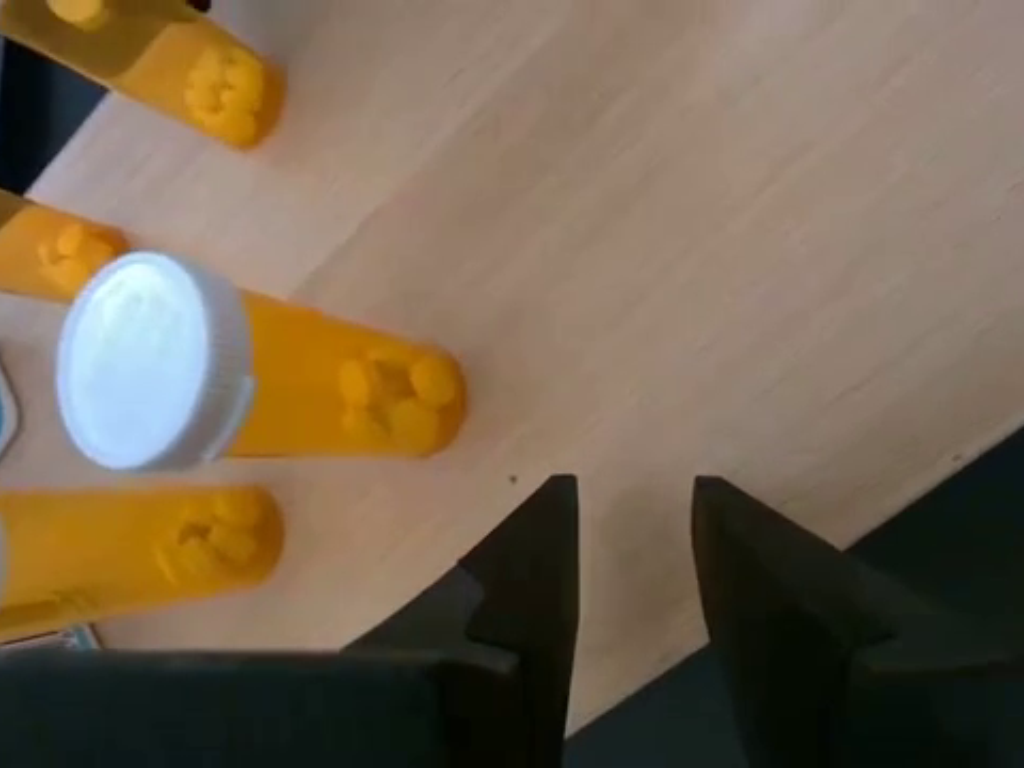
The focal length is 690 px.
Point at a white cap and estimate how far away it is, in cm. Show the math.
Location: (156, 344)
Edges: (148, 252), (158, 467)
Size in pixels = √((158 - 148)² + (467 - 252)²) = 215 px
Actual size ≈ 2.6 cm
Distance from the camera = focal length · actual size / size in pixels = 690 · 2.6 / 215 = 8.3 cm
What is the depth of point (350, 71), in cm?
15.3
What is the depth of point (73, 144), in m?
0.187
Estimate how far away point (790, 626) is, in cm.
6.9
